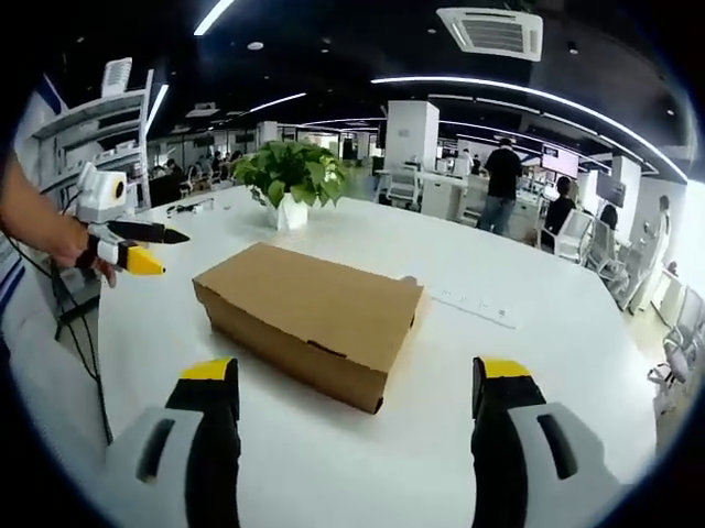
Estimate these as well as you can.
What's the 3D distance the white worktop at 529,330 to the spot at pixel 279,243?
[a] 3.4ft
[b] 2.1ft
[c] 1.3ft
[d] 0.8ft
b
How far does the spot at pixel 355,206 sit from the spot at pixel 209,152?
[a] 21.3ft
[b] 45.7ft
a
Which is the closer of the two, the spot at pixel 389,127 or the white worktop at 529,330?
[a] the spot at pixel 389,127
[b] the white worktop at 529,330
b
Judging by depth only, is the spot at pixel 355,206 nearer to the viewer than the spot at pixel 429,91?
[a] Yes
[b] No
a
How long would a straight line from the spot at pixel 389,127 to the spot at pixel 429,91 be?
[a] 0.7ft
[b] 4.6ft
[c] 2.4ft
[d] 1.3ft
b
Q: distance between the spot at pixel 408,191 and the spot at pixel 447,94?
[a] 10.1ft
[b] 5.1ft
[c] 2.6ft
a
Let me know whether the spot at pixel 447,94 is farther from the camera than 5ft.
[a] No
[b] Yes
b
is the spot at pixel 279,243 nearer to camera compared to the spot at pixel 209,152
[a] No
[b] Yes
b
